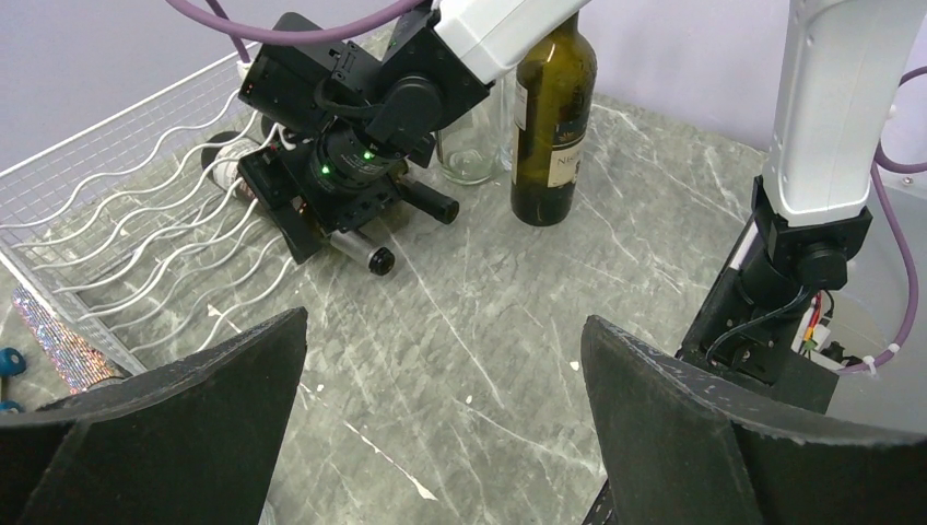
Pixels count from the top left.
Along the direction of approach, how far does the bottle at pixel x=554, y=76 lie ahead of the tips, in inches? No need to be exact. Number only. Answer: 12
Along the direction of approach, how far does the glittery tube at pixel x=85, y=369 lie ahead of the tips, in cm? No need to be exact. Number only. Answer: 11
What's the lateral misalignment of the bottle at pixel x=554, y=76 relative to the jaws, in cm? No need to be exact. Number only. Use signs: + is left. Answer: -8
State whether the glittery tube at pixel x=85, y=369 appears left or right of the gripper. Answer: left
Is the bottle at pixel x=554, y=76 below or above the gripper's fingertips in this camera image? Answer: above
